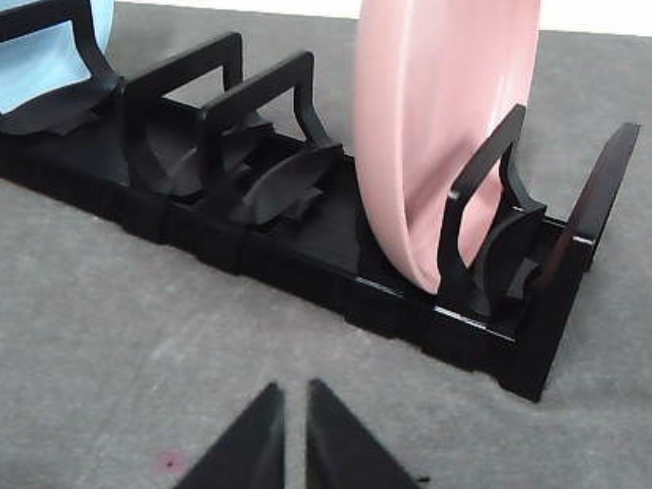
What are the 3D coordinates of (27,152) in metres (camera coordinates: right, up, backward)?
(-0.162, 0.050, -0.382)

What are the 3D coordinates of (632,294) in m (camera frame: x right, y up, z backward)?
(0.150, -0.024, -0.361)

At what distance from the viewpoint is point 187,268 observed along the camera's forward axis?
0.343 metres

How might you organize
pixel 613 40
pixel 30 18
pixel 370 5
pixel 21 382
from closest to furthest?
pixel 370 5 → pixel 21 382 → pixel 30 18 → pixel 613 40

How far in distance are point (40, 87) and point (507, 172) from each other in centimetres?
28.4

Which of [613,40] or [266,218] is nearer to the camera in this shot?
[266,218]

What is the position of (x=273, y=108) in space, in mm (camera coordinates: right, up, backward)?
(-37, 98, -508)

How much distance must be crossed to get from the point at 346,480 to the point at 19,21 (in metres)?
0.391

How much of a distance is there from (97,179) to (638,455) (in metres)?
0.275

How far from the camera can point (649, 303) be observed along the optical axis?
0.356m

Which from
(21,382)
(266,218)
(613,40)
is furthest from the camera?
(613,40)

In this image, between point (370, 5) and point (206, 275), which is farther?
point (206, 275)

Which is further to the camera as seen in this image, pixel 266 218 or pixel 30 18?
pixel 30 18

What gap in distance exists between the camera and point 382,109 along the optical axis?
0.766ft

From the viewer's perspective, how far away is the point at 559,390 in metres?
0.301

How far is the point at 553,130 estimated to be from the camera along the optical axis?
20.25 inches

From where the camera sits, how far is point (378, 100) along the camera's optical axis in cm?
23.3

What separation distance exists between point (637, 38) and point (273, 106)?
1.342 feet

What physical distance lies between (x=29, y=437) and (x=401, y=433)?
0.447 ft

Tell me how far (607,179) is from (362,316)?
11.5 centimetres

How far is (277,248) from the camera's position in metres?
0.326

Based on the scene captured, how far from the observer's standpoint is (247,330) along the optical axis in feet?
1.021

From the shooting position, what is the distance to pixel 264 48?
61.2 centimetres
